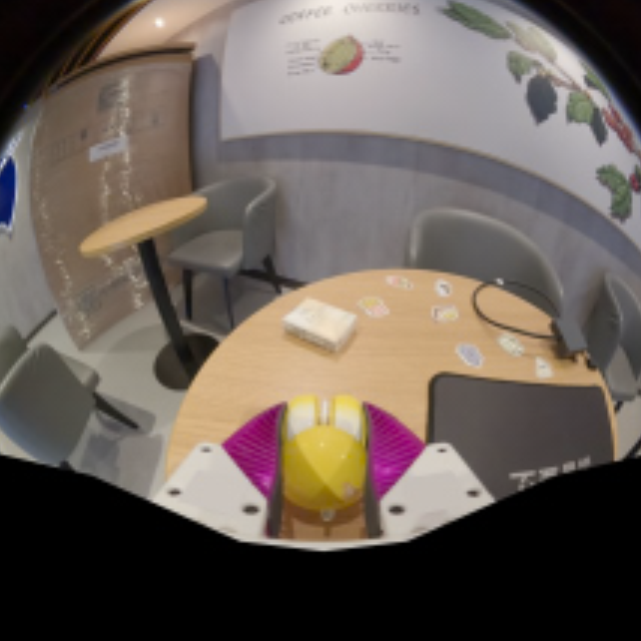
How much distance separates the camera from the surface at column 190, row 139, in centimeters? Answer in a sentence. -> From the viewpoint of this photo, the surface at column 190, row 139 is 139 centimeters away.
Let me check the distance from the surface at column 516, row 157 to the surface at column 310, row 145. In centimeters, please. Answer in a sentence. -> The real-world distance between the surface at column 516, row 157 and the surface at column 310, row 145 is approximately 104 centimeters.
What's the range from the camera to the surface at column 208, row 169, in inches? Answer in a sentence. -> Looking through the camera, the surface at column 208, row 169 is about 60 inches away.
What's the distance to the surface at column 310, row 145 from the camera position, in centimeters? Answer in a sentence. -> From the lens, the surface at column 310, row 145 is about 116 centimeters away.
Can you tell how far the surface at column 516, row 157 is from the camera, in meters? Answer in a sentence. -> The surface at column 516, row 157 lies at roughly 0.71 meters from the camera.
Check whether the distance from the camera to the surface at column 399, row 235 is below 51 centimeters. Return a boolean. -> False
